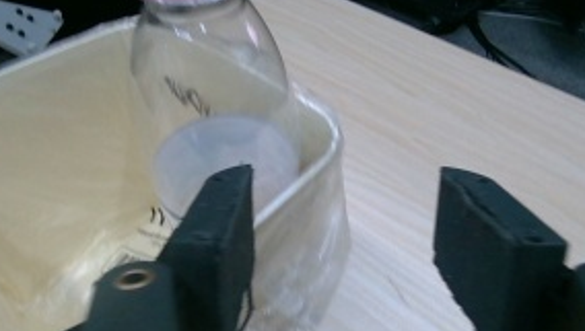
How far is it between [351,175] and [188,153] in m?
0.230

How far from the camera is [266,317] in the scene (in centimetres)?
17.7

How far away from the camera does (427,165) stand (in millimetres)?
374

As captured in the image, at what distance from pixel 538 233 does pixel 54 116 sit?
0.811 ft

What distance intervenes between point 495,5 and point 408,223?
1.873 metres

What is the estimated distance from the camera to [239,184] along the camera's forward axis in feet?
0.299

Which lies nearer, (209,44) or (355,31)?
(209,44)

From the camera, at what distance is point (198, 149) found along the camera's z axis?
15.2 centimetres

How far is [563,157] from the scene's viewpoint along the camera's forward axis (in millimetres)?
379

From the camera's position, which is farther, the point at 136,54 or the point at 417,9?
the point at 417,9

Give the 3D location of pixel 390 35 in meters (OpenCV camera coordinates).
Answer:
(0.116, -0.153, 0.527)

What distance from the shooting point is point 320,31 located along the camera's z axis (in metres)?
0.535

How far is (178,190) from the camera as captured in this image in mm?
167

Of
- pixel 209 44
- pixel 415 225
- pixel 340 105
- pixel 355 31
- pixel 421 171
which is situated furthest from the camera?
pixel 355 31

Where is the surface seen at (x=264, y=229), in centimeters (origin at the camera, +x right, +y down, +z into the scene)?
(-0.9, 2.2, 15.5)

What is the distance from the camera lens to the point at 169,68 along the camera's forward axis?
13.5cm

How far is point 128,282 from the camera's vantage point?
2.64 inches

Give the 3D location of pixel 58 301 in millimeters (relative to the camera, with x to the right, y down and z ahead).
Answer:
(-146, 85, 283)

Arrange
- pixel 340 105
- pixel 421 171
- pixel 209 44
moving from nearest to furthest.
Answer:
1. pixel 209 44
2. pixel 421 171
3. pixel 340 105

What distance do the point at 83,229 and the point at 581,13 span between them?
179.2 cm

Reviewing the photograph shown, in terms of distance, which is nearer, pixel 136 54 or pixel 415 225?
pixel 136 54

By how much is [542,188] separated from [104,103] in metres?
0.330

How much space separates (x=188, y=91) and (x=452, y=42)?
1.767 metres
